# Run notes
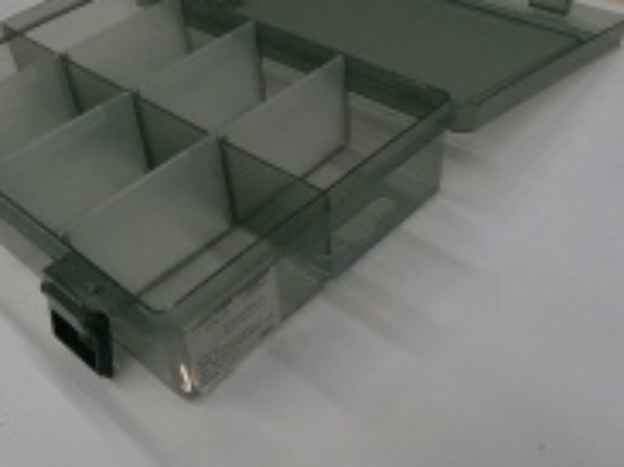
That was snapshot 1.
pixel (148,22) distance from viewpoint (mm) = 320
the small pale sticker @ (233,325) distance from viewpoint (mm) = 209
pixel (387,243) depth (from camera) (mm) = 260
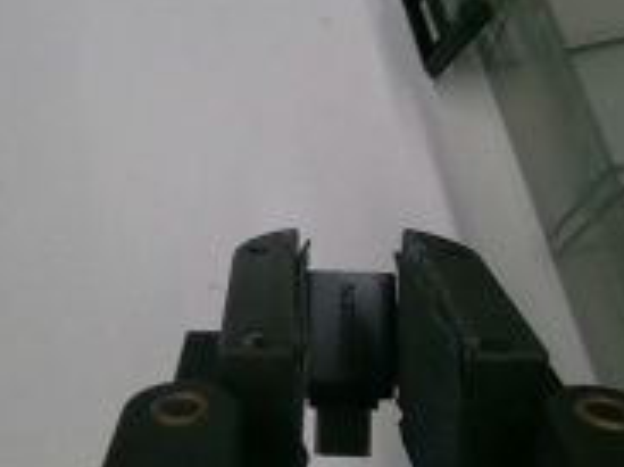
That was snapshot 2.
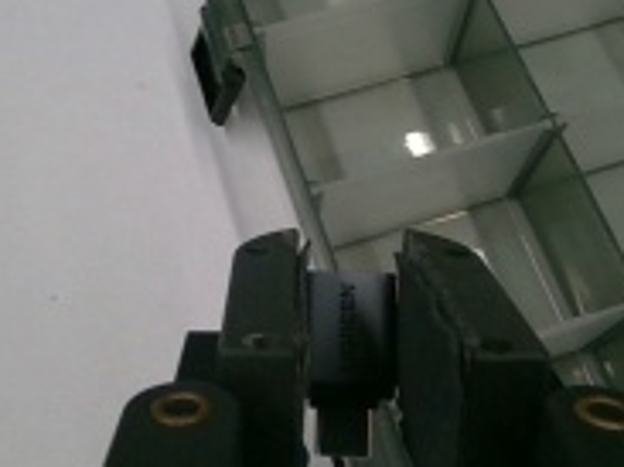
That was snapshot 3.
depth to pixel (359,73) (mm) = 224
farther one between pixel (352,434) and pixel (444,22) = pixel (444,22)
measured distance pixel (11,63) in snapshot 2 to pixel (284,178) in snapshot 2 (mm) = 76
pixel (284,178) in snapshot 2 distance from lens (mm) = 173
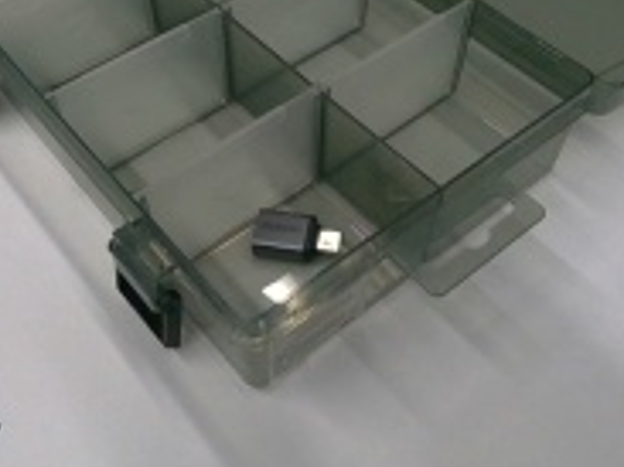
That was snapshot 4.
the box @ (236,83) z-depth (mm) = 252
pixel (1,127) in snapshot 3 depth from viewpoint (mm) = 227
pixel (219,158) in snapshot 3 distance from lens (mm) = 225
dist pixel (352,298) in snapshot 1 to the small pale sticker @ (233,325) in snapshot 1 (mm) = 49
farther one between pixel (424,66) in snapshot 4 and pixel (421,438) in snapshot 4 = pixel (424,66) in snapshot 4
